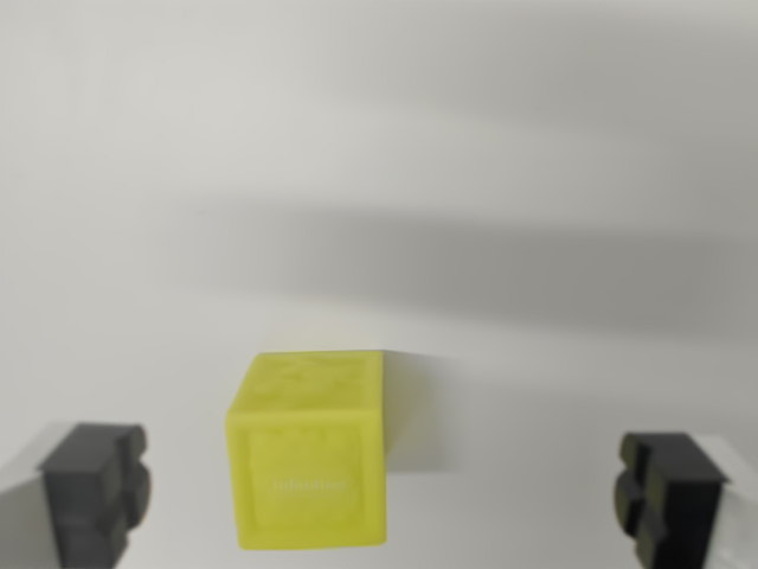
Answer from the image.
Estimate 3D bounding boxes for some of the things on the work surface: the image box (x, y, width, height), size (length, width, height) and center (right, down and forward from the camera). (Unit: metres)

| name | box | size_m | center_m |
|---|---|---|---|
| yellow cube block | [226, 351, 160, 198] | [0.058, 0.054, 0.051] | [-0.026, 0.062, 0.241] |

